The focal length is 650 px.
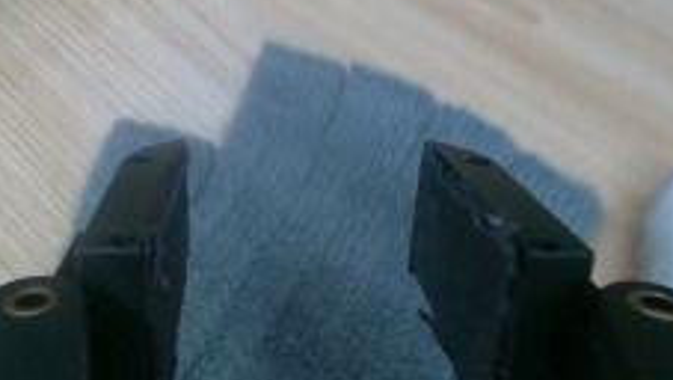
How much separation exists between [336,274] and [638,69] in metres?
0.11

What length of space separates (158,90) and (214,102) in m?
0.02

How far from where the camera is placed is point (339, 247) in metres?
0.15

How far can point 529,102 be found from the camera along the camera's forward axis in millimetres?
186

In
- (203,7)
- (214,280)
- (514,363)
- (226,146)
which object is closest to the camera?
(514,363)

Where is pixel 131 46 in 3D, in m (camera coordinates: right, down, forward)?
(-0.060, -0.042, 0.181)

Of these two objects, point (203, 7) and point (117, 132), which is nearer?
point (117, 132)

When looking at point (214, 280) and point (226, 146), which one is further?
point (226, 146)

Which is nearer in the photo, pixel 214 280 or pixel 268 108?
pixel 214 280

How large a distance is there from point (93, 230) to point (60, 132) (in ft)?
0.34

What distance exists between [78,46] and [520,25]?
0.429 feet

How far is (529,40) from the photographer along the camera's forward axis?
19.6 centimetres

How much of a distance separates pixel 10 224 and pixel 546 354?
12.8 cm

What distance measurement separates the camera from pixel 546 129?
0.598ft

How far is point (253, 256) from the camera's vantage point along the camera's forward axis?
0.15 meters

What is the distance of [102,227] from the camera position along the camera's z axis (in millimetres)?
75

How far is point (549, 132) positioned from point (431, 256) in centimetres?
9.5

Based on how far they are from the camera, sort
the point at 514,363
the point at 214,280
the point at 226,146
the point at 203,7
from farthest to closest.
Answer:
the point at 203,7, the point at 226,146, the point at 214,280, the point at 514,363

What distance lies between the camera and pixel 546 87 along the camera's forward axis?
189 millimetres

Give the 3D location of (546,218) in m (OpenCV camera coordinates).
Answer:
(0.025, 0.003, 0.083)

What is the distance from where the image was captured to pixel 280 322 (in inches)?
5.72

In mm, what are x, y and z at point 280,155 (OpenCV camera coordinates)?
(-15, -9, 165)

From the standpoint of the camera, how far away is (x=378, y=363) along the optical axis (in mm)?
140
